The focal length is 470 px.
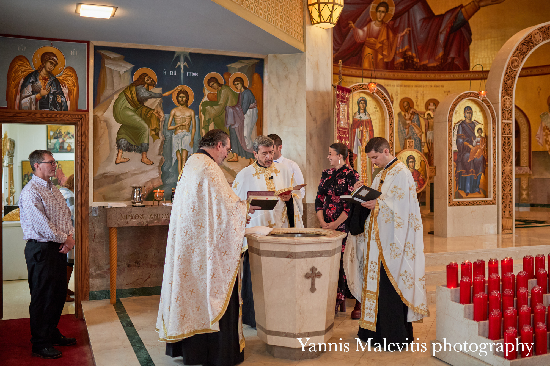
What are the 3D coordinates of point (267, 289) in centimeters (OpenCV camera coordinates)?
(-6, 83, 364)

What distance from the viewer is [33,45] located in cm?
559

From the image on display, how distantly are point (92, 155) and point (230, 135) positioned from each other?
1812 mm

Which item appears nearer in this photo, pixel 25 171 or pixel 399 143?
pixel 25 171

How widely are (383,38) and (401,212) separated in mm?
10505

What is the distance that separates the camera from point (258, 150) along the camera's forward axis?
464cm

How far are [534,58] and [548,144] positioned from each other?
2.49 meters

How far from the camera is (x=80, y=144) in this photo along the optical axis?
5.77m

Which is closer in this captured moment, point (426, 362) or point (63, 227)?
point (426, 362)

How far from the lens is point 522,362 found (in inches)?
125

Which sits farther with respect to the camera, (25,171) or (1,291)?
(25,171)

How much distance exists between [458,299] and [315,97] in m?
3.76

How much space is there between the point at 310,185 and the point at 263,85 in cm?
158

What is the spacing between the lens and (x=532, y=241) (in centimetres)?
743

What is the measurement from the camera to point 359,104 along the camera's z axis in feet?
24.9

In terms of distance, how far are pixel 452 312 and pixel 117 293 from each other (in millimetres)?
4131

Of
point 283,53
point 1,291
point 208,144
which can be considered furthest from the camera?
point 283,53

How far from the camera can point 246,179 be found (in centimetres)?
477

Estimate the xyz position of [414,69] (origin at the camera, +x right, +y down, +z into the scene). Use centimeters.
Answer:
(409, -335, 1370)

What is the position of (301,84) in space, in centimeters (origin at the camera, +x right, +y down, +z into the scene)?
(36, -137, 647)

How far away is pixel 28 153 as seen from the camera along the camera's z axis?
8852 millimetres

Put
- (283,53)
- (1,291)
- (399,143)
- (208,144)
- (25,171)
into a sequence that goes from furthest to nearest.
(399,143)
(25,171)
(283,53)
(1,291)
(208,144)

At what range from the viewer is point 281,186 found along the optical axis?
191 inches
